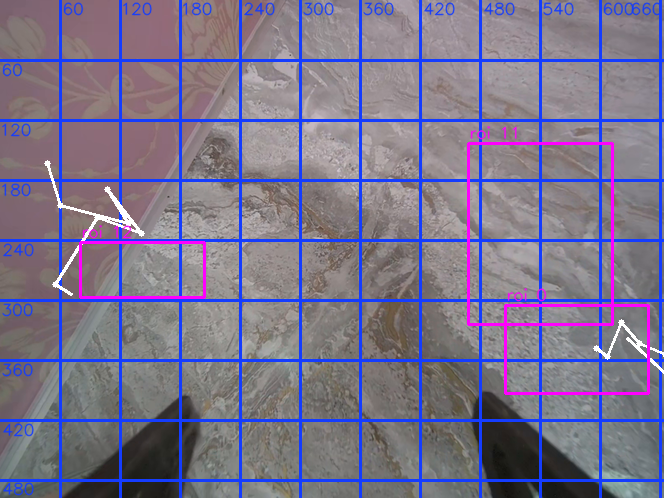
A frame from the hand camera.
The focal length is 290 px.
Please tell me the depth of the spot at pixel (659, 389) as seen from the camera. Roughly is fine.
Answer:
14 cm
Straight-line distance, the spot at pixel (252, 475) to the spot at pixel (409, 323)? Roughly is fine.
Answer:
12 cm
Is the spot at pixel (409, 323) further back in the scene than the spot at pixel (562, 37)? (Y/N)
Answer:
N
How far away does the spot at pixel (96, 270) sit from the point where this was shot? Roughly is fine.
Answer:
26 cm
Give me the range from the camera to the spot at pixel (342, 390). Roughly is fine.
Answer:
16 cm
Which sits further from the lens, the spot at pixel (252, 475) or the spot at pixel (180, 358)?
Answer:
the spot at pixel (180, 358)
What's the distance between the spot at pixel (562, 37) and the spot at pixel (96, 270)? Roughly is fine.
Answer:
42 cm
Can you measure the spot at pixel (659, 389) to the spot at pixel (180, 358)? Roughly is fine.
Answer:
26 cm
